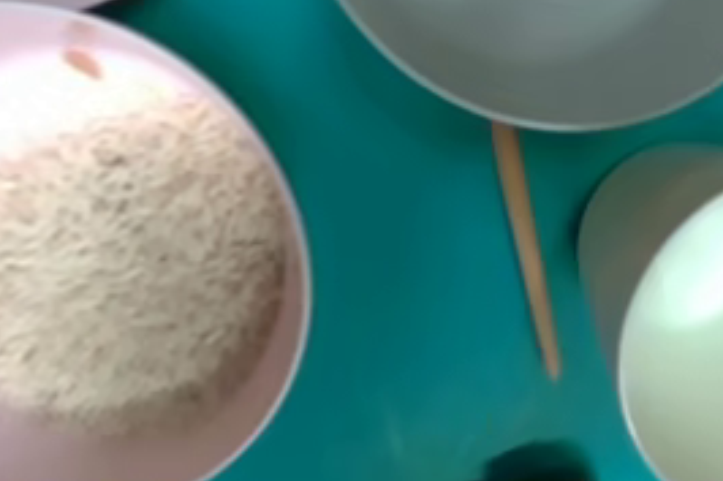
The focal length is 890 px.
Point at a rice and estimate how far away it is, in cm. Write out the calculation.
Location: (101, 232)
Opposite edges: (77, 121), (141, 425)
Apparent size = √((141 − 77)² + (425 − 121)²) = 311 px
Physical size ≈ 7.8 cm
Depth = focal length × physical size / apparent size = 890 × 7.8 / 311 = 22.3 cm
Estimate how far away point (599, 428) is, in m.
0.27
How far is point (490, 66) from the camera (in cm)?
20.9
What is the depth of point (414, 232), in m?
0.25
